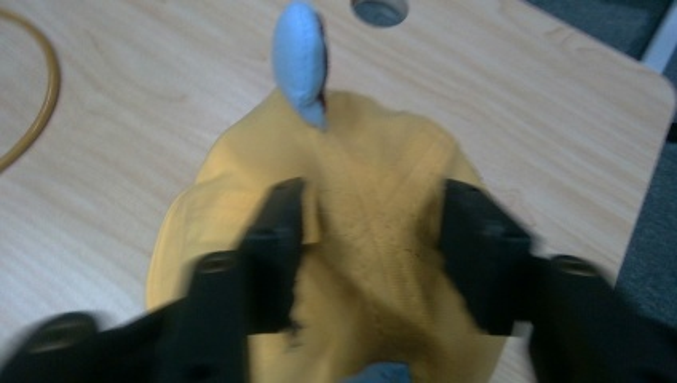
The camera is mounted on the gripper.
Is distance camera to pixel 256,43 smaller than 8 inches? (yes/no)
no
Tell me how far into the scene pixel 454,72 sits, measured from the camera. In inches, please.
11.0 inches
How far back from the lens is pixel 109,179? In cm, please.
22.6 centimetres
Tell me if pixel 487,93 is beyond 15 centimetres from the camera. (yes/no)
yes
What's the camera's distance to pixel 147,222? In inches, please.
8.6 inches
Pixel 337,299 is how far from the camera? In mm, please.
116 millimetres
